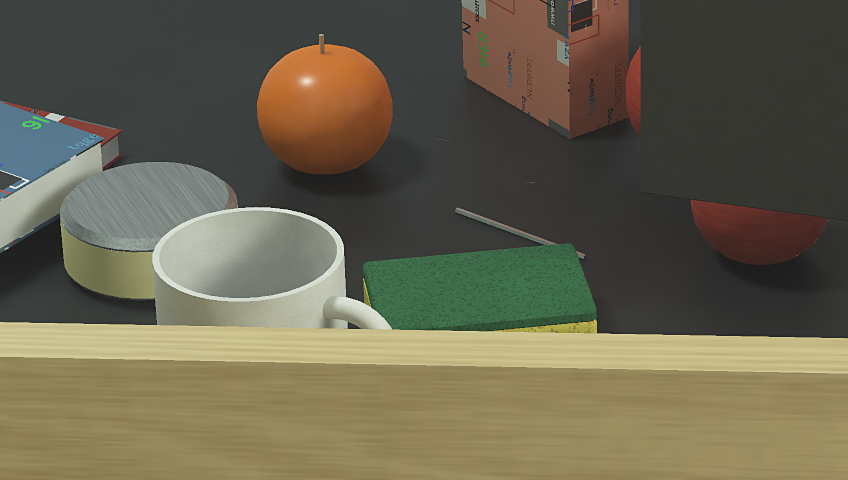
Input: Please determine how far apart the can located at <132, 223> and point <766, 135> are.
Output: 0.31 m.
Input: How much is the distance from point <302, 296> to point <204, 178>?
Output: 0.20 m.
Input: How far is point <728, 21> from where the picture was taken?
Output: 1.56 m.
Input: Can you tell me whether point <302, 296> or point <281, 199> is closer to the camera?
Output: Point <302, 296>.
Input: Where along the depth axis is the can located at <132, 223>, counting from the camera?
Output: 1.70 m.
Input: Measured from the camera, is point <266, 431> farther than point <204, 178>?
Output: No.
